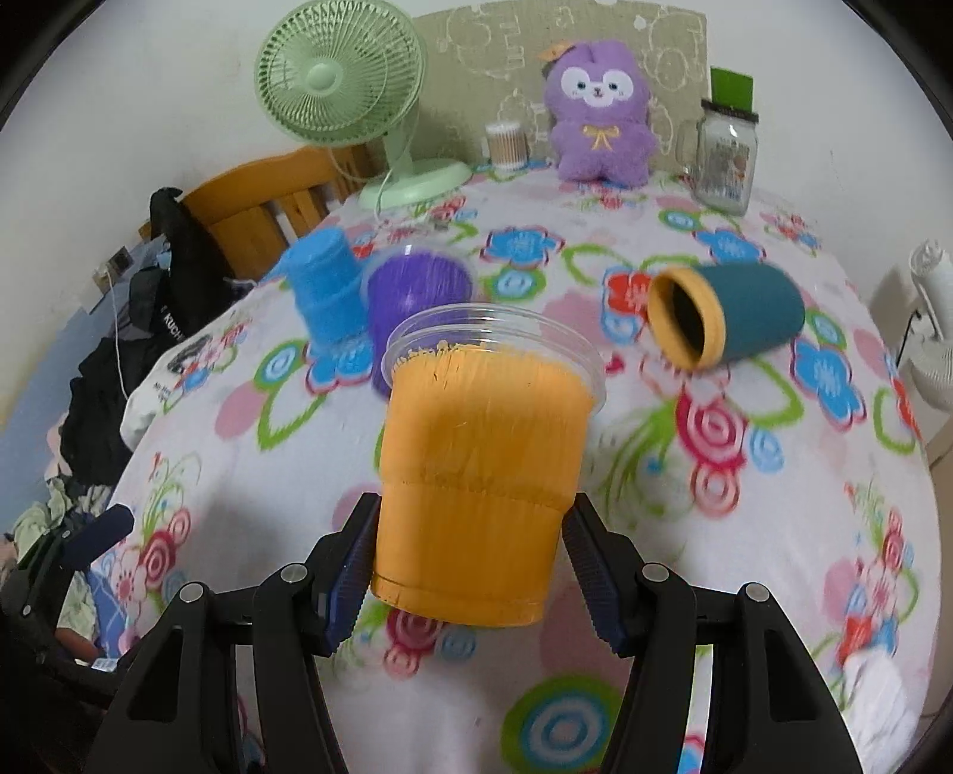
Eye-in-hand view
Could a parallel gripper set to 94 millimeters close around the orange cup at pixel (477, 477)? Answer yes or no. yes
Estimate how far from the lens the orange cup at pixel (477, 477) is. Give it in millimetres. approximately 86 millimeters
